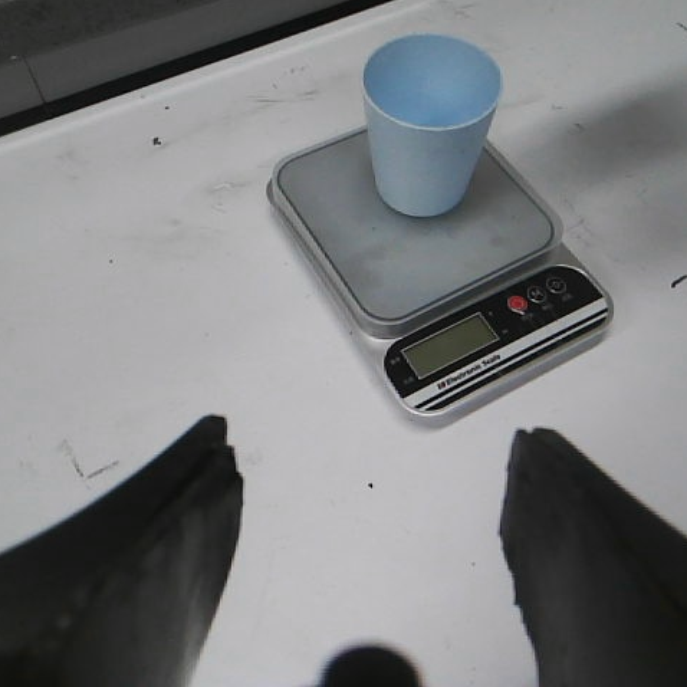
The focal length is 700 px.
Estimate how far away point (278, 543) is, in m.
0.359
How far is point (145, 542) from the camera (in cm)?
8.0
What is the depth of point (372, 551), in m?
0.357
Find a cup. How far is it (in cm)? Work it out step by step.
Location: (433, 86)
Opposite edges: (432, 35), (432, 214)
Size in the image = 214 - 35 = 179 px
Physical size: about 10.0 cm
Depth = focal length * physical size / size in the image = 700 * 10.0 / 179 = 39.1 cm
